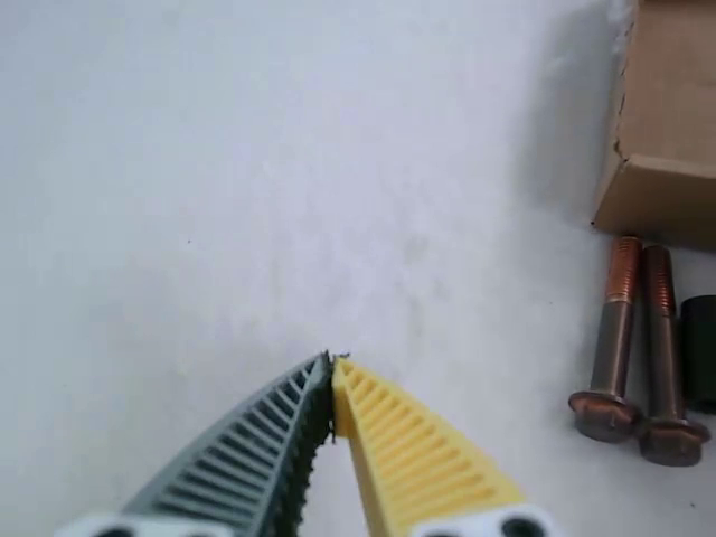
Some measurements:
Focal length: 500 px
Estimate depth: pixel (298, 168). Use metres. Close to 0.230 metres.
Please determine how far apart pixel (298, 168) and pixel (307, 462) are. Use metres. 0.154 metres or so.
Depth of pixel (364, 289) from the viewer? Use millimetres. Approximately 197 millimetres.
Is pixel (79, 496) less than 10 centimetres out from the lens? no
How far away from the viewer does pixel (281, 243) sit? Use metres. 0.212 metres, roughly.
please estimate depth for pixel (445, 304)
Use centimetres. I'd say 19.0 centimetres.
